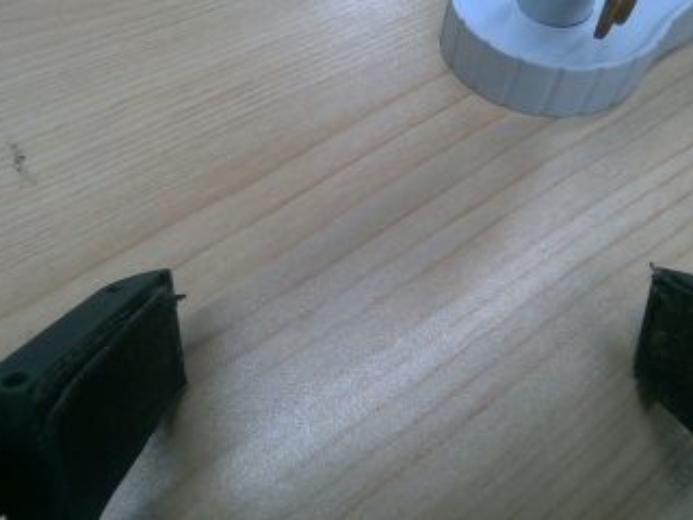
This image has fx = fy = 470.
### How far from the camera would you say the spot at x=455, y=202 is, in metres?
0.112

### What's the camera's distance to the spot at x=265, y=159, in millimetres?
119

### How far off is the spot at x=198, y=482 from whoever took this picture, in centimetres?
8.6

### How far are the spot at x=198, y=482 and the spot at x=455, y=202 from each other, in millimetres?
80

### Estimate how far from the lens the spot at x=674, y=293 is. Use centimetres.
7.5

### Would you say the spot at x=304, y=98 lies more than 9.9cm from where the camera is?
yes

